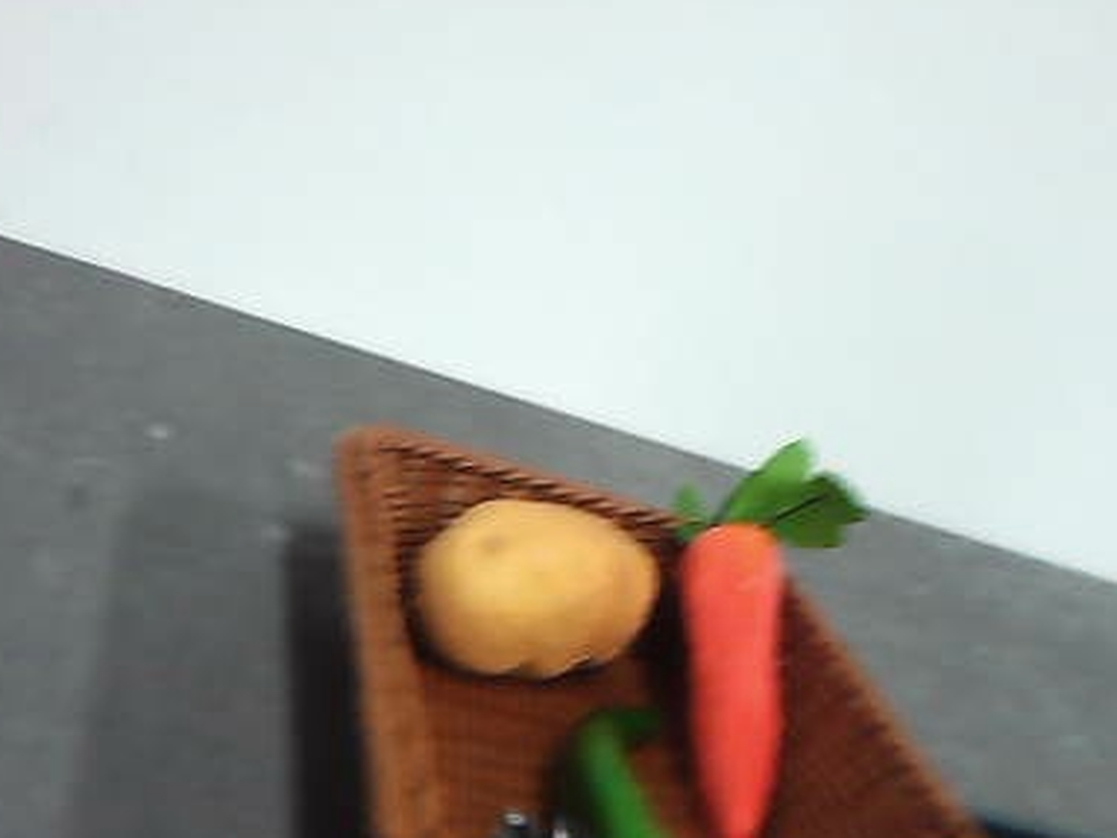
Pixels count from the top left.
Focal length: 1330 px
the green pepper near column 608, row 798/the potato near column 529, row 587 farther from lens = potato
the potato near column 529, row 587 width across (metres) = 0.062
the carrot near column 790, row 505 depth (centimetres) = 52.4
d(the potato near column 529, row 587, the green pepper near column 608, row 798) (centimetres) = 9.0
